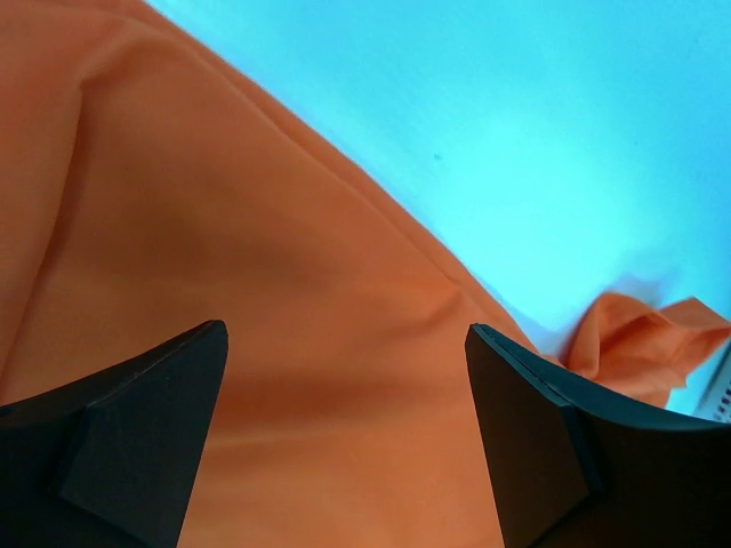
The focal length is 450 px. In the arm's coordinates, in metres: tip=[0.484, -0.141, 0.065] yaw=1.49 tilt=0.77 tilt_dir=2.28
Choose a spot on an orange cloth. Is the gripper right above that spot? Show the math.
Orange cloth: pixel (171, 202)
Where the gripper would land: (295, 296)
Error right in the picture ≈ -0.041 m
Error up in the picture ≈ 0.042 m
Picture right, in the arm's axes = (cos(yaw), sin(yaw)) = (cos(1.49), sin(1.49)) = (0.081, 0.997)
Picture up, in the arm's axes = (-sin(yaw), cos(yaw)) = (-0.997, 0.081)
Move = error right × picture right + error up × picture up = -0.041 × (0.081, 0.997) + 0.042 × (-0.997, 0.081) = (-0.045, -0.037) m
Target = tip + move = (0.484, -0.141) + (-0.045, -0.037) = (0.439, -0.178) m
Length of the move = √((-0.045)² + (-0.037)²) = 0.058 m
Lined up (within 0.02 m)? 0.058 ≥ 0.02, so no
